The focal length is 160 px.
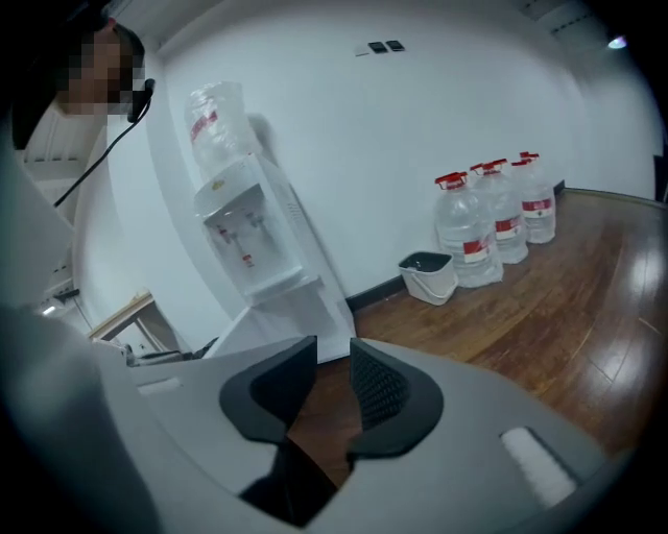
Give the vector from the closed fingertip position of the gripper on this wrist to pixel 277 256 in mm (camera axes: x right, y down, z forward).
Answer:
(-184, -81, 387)

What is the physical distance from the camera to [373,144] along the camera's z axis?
2.108 ft

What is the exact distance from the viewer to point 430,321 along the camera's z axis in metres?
0.600

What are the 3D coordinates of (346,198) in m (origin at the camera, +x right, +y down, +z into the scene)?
(0.050, -0.322, 0.732)

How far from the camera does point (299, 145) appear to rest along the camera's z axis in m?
0.646

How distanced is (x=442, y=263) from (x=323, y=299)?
0.569 meters

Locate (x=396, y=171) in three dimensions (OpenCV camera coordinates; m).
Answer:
(0.297, -0.460, 0.683)

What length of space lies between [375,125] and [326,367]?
1156 mm

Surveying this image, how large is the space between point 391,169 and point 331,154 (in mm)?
303

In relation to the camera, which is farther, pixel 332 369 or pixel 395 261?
pixel 395 261

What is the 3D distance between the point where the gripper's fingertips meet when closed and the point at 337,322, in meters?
0.529

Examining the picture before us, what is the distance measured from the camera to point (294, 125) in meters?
0.610

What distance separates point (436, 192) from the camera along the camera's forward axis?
0.704 metres

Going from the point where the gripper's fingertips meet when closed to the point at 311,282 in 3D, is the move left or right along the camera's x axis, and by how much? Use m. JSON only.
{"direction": "left", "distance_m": 0.078}

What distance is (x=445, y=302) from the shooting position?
642mm

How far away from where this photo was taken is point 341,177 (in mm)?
701

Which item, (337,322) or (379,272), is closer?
(337,322)

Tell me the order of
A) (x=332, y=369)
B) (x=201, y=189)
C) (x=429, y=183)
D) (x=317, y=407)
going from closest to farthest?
1. (x=201, y=189)
2. (x=317, y=407)
3. (x=332, y=369)
4. (x=429, y=183)

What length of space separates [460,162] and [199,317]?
161.1 centimetres

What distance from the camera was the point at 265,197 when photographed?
0.421 metres

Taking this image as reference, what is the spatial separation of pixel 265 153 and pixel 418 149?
2.502 feet

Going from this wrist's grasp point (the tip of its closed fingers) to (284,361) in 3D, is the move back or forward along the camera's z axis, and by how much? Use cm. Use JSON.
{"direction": "back", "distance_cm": 3.2}

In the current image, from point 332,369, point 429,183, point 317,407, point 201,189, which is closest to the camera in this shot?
point 201,189

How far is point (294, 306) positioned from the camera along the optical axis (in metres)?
0.573

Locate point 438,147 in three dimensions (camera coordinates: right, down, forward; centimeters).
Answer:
(53.6, -61.0, 61.8)

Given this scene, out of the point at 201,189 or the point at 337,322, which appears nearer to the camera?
the point at 201,189

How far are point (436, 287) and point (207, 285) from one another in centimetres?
102.1
